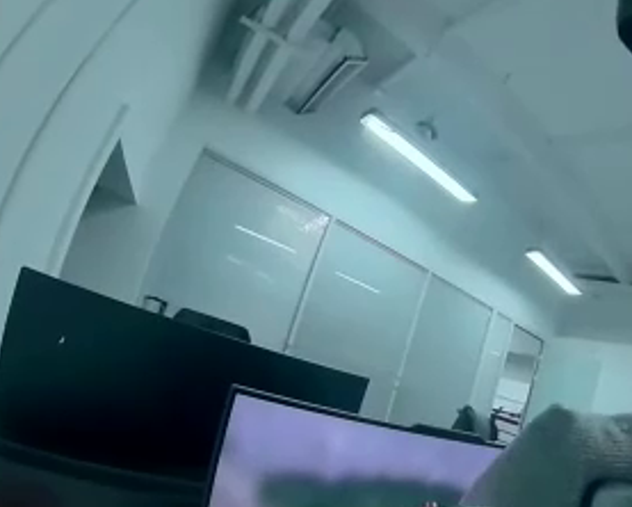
Can you tell how far the monitor at (316,485) is from the camera? In feet, please. Round it.
Answer:
around 1 foot
What's the distance to the spot at pixel (459,416) from the camera position? In feet, please. Round it.
Answer:
around 5 feet
Work out how far the spot at pixel (624,90) is from the camera's viewpoint. In feet, please. Round it.
Answer:
around 6 feet
Tell me the distance between the camera and the spot at pixel (624,352). In feet, please. Round it.
Answer:
around 10 feet
